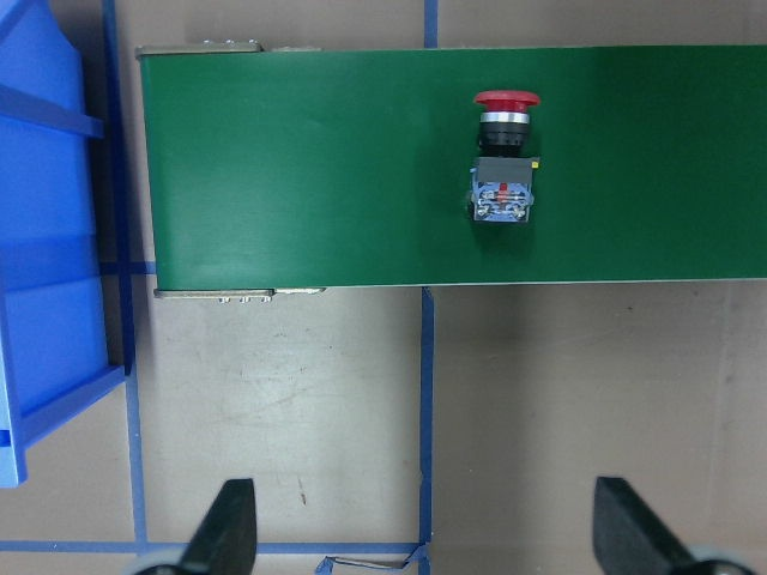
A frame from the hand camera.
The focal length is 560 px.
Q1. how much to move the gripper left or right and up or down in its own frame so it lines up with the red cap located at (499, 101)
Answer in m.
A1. Aligning the claw with the red cap located at (499, 101) in gripper coordinates takes 0.056 m right and 0.152 m up.

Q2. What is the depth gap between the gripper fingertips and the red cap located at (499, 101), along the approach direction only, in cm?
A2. Counting only the direction the gripper points, the red cap located at (499, 101) is ahead of the jaw tips by 20.3 cm.

